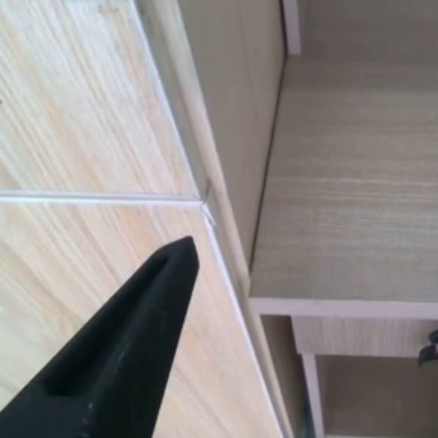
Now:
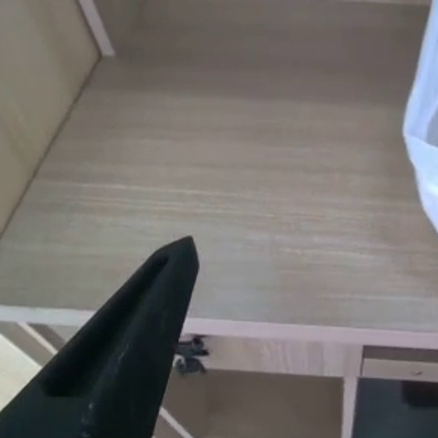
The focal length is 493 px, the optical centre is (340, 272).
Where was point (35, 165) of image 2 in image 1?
[265, 162]
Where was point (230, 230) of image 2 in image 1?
out of view
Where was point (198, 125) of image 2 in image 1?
[407, 119]
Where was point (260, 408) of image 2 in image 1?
[378, 401]
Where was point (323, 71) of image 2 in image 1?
out of view
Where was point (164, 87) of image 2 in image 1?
[360, 83]
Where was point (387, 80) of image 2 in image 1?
out of view
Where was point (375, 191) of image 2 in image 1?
out of view
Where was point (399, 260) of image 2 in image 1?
out of view
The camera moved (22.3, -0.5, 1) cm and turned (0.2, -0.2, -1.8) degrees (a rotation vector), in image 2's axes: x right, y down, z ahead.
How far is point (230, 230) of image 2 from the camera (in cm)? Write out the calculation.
In image 1: out of view, so can't triangulate
Depth ≈ 43.0 cm
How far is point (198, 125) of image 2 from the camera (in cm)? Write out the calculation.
In image 1: (407, 119)
Lens distortion: small
Without the rotation = (407, 119) rotated by (-0.2, 0.2, 1.8) degrees = (413, 123)
Shift in x = 413 - 198 = 215 px
Pixels from centre = 413 - 340 = 73 px
Depth = (focal length × move right - pixels from centre × move ahead) / shift = (493 × 22.3 - 73 × 1) / 215 = (10993.9 - 73) / 215 = 10920.9 / 215 = 50.8 cm
